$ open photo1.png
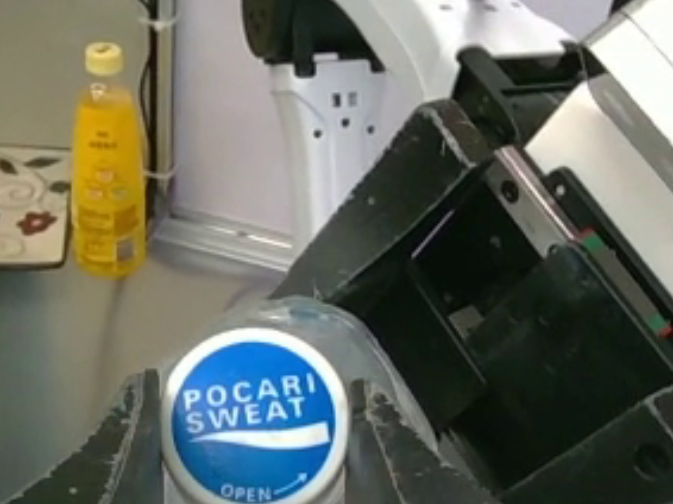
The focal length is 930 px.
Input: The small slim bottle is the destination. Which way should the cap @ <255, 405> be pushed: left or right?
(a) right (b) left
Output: b
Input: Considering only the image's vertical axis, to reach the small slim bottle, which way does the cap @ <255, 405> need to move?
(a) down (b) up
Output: b
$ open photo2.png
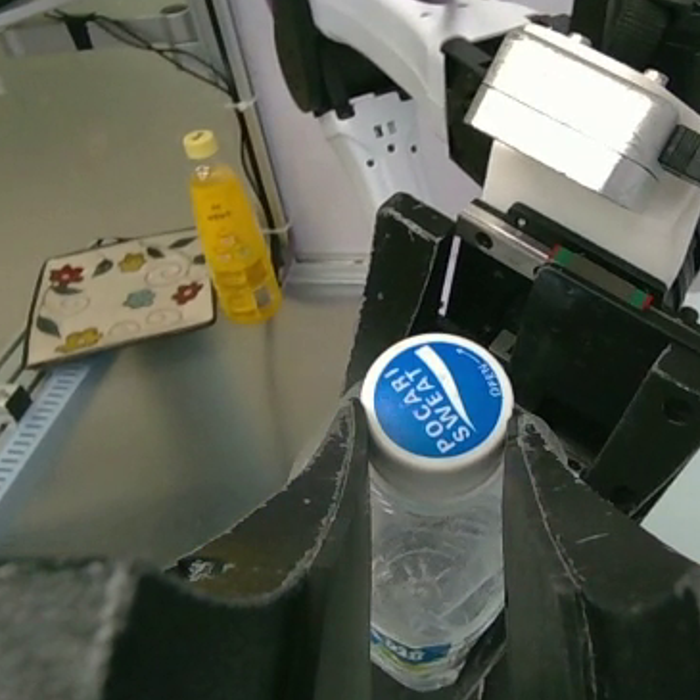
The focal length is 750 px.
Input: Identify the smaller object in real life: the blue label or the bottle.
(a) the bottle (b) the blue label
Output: b
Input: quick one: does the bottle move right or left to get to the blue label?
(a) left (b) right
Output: b
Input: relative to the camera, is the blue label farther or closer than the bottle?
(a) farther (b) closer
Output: b
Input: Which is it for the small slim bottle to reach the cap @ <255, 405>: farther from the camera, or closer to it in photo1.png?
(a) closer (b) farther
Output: a
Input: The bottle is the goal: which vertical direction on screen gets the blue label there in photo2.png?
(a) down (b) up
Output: b
